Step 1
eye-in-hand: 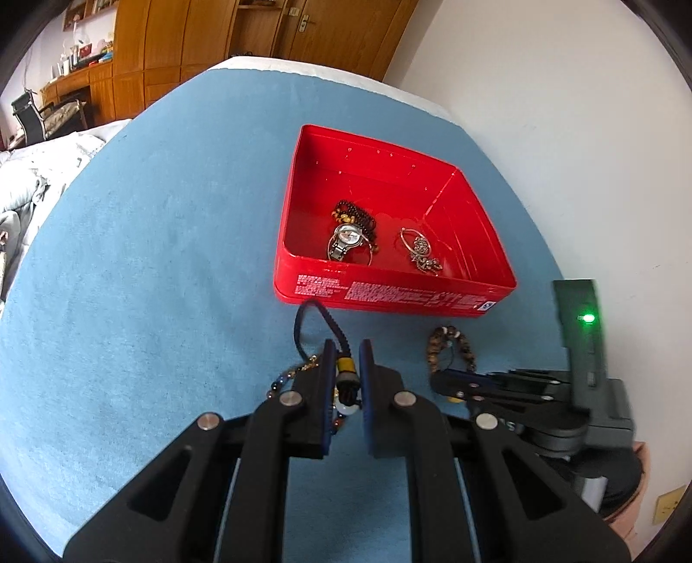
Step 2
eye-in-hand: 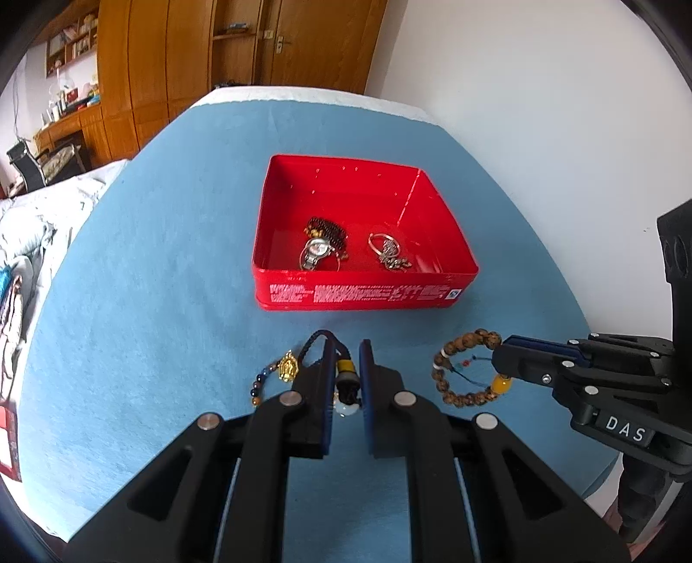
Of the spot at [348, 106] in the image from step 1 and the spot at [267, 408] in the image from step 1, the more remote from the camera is the spot at [348, 106] in the image from step 1.
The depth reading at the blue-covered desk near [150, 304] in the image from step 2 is 9.6 in.
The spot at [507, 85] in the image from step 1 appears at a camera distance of 25.3 in.
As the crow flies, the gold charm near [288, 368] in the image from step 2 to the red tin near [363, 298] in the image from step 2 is 4.1 in.
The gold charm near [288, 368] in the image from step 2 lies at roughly 9.0 in from the camera.
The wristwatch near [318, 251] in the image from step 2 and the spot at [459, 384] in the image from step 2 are 8.7 in apart.
